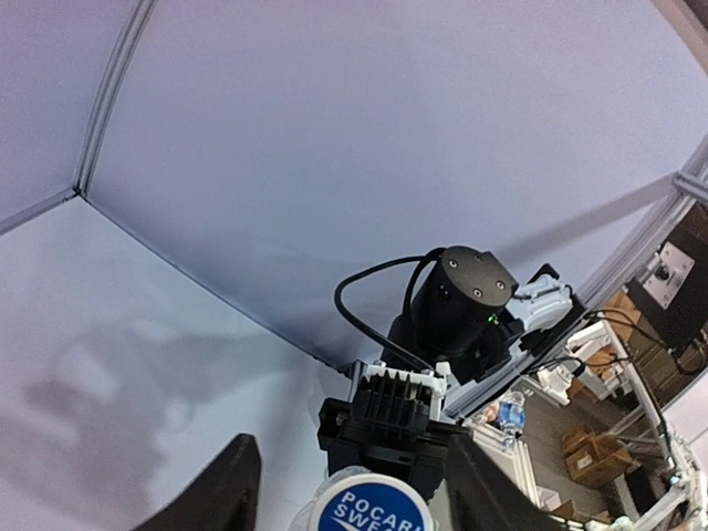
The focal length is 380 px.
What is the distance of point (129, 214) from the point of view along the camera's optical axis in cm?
70.5

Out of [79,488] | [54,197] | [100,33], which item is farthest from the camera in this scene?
[54,197]

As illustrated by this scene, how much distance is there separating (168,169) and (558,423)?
11.711ft

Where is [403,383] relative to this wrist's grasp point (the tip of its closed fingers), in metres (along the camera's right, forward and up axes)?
(0.023, 0.069, -0.003)

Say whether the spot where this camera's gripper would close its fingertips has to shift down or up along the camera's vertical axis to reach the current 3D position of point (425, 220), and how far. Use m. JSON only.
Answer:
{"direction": "up", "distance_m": 0.120}

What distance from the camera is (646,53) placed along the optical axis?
1.464 ft

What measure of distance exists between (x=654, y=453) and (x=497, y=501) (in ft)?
12.415

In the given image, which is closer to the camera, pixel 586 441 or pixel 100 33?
pixel 100 33

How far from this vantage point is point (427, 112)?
22.17 inches

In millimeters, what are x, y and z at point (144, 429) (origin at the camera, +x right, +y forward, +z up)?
(-277, 418, -227)

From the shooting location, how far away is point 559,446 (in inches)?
101.60

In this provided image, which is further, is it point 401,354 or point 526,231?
point 526,231

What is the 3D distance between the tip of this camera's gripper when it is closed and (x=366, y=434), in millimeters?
130

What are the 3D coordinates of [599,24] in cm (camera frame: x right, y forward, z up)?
(41.2, 44.7, 39.1)

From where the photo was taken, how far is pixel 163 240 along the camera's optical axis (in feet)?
2.356

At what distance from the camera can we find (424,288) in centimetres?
25.4

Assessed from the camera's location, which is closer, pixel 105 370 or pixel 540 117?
pixel 105 370

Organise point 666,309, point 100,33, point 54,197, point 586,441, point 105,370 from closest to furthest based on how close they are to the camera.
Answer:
point 105,370, point 100,33, point 666,309, point 54,197, point 586,441

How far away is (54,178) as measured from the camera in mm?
589

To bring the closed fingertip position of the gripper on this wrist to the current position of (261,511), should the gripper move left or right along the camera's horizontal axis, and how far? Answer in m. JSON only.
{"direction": "left", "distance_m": 0.122}

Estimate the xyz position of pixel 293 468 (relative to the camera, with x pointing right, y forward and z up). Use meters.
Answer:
(-0.088, 0.512, -0.318)

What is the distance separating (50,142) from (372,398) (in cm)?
72.6

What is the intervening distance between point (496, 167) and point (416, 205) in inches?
5.94

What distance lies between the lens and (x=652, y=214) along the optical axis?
569 mm

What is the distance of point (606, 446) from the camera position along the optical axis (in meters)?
2.317

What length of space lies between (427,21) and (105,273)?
68.0 cm

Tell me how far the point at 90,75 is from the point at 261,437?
0.701 meters
